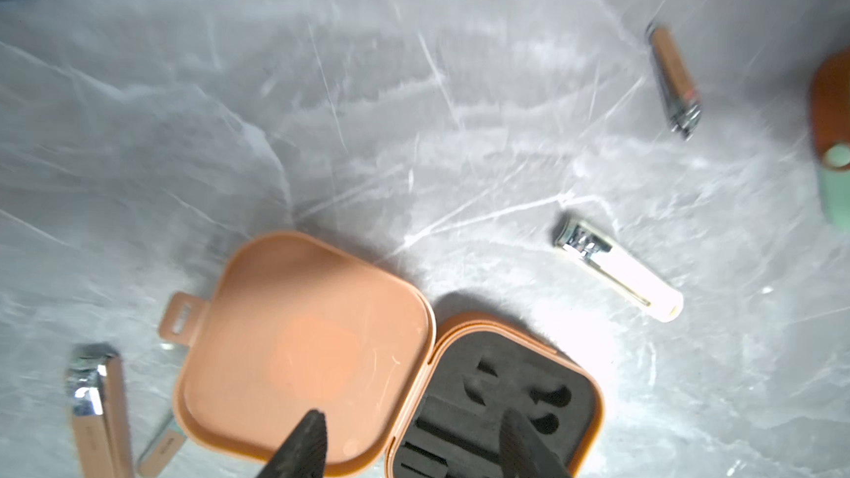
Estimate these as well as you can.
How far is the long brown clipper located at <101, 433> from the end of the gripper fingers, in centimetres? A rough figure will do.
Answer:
18 centimetres
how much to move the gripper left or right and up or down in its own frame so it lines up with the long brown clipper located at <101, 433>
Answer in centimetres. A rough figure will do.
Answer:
left 16 centimetres, down 7 centimetres
